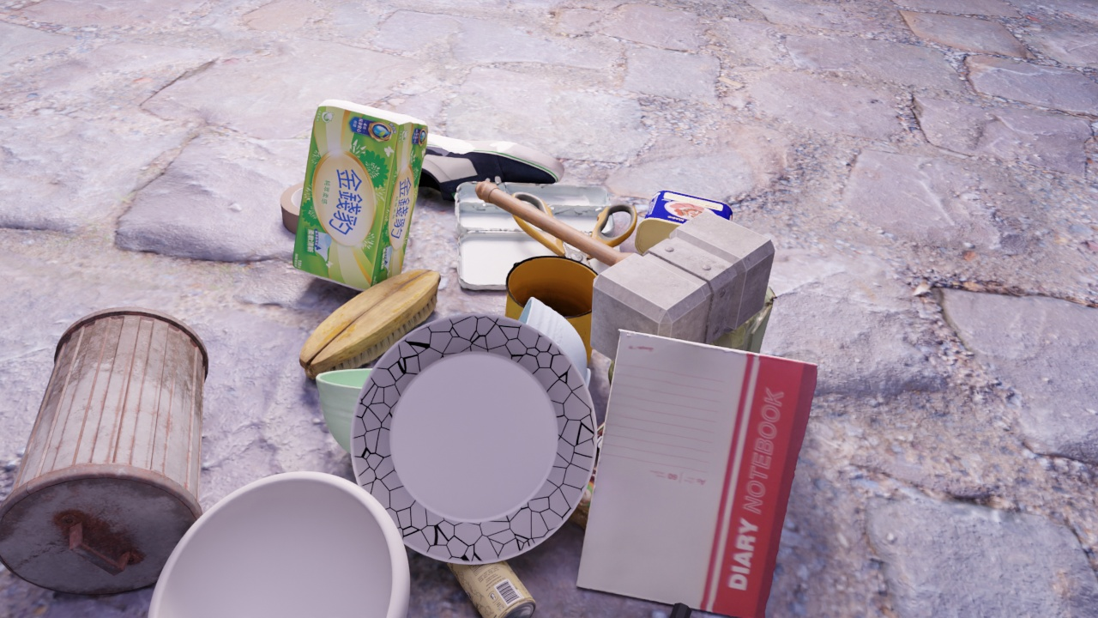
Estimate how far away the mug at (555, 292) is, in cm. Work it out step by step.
Edges: (588, 266), (589, 363)
Real size across the view ≈ 10.2 cm
Size in pixels = √((589 − 588)² + (363 − 266)²) = 97 px
Focal length ≈ 790 px
Distance from the camera = focal length × real size ÷ size in pixels = 790 × 10.2 ÷ 97 = 83.1 cm
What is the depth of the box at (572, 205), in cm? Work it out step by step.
Edges: (456, 225), (629, 225)
Real size across the view ≈ 21.7 cm
Size in pixels = 629 − 456 = 173 px
Distance from the camera = focal length × real size ÷ size in pixels = 790 × 21.7 ÷ 173 = 99.1 cm
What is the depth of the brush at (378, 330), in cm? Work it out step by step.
Edges: (304, 371), (439, 274)
Real size across the view ≈ 17.5 cm
Size in pixels = √((439 − 304)² + (371 − 274)²) = 166 px
Distance from the camera = focal length × real size ÷ size in pixels = 790 × 17.5 ÷ 166 = 83.3 cm
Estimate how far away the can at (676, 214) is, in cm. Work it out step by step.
Edges: (634, 244), (729, 206)
Real size across the view ≈ 13.3 cm
Size in pixels = √((729 − 634)² + (244 − 206)²) = 102 px
Distance from the camera = focal length × real size ÷ size in pixels = 790 × 13.3 ÷ 102 = 103.0 cm
